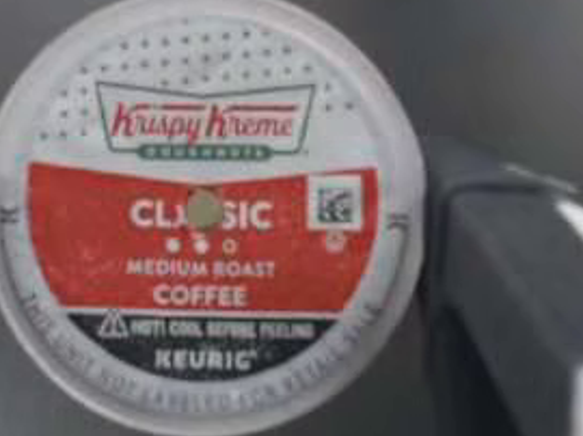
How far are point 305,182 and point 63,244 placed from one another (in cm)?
2.1

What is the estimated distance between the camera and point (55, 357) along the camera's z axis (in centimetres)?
11.7

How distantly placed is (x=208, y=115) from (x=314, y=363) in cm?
2.3

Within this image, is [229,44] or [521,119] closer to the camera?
[229,44]

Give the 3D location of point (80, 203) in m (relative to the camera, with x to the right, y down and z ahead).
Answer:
(-0.018, -0.001, 0.117)

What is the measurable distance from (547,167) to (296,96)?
0.989 ft

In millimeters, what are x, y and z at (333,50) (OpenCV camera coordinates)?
(4, -14, 117)

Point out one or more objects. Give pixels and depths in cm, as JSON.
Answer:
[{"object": "capsule", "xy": [204, 212], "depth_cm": 11.7}]

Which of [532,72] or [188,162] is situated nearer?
[188,162]

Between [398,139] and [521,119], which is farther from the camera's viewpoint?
[521,119]

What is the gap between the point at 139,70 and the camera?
0.117m

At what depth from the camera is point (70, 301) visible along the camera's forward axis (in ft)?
0.383

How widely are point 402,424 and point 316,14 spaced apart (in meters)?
0.160

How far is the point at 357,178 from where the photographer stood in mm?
117

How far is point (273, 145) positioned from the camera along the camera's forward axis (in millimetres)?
117

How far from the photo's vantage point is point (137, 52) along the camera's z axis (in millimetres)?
117

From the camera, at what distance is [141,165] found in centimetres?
11.7

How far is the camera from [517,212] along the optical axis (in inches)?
4.02
